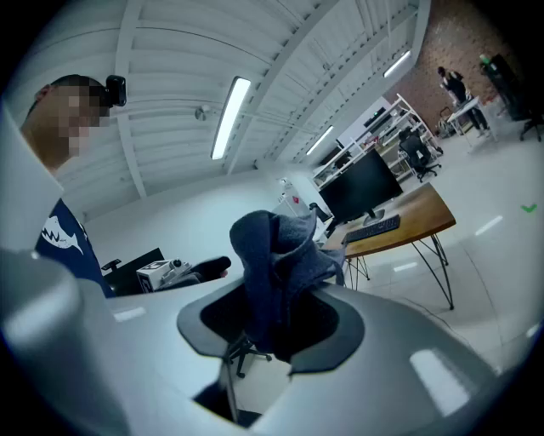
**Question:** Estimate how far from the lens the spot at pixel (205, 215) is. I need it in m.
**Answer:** 2.064

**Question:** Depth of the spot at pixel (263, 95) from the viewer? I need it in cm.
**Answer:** 147.2

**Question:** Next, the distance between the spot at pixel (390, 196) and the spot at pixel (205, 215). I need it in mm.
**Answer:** 2423

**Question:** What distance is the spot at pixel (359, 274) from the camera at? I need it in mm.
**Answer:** 1355

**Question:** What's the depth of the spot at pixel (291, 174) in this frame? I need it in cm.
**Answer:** 386.5

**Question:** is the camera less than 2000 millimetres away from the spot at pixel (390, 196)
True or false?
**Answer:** true

